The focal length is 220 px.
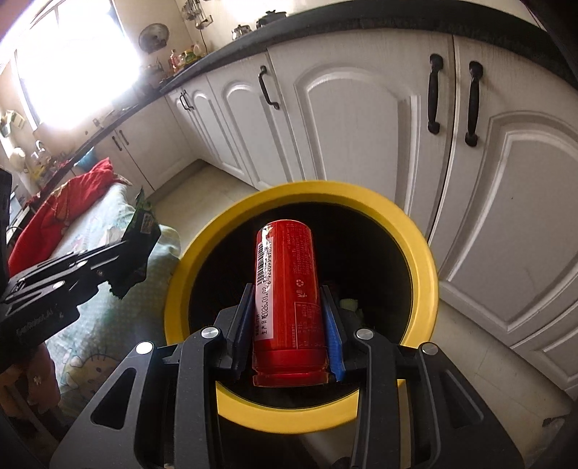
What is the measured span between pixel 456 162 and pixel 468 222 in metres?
0.12

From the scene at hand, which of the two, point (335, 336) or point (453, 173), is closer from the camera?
point (335, 336)

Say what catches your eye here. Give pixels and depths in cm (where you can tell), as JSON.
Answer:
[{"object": "red cloth", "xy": [65, 201]}, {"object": "red drink can", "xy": [287, 288], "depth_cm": 10.2}, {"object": "wrapper", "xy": [143, 216], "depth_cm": 12.7}, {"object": "bin", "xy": [422, 260], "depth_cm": 16.8}]

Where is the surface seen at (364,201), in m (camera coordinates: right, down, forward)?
(0.087, -0.040, 0.237)

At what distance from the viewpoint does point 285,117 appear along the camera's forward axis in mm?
516

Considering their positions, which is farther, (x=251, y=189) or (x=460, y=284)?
(x=251, y=189)

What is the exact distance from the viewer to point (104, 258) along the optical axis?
10.4 cm

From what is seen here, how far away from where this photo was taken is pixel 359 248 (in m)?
0.28

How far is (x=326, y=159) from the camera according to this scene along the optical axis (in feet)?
1.71

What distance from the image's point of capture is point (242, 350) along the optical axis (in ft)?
0.26

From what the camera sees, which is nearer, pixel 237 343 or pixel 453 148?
pixel 237 343

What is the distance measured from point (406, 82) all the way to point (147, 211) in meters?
0.36

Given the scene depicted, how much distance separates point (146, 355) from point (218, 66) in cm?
76.8

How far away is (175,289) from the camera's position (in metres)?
0.22

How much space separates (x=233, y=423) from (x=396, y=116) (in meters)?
0.44

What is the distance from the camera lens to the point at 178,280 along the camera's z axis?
0.754 ft

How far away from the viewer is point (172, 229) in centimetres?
29.7

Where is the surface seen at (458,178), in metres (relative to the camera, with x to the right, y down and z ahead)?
(0.280, -0.096, 0.274)
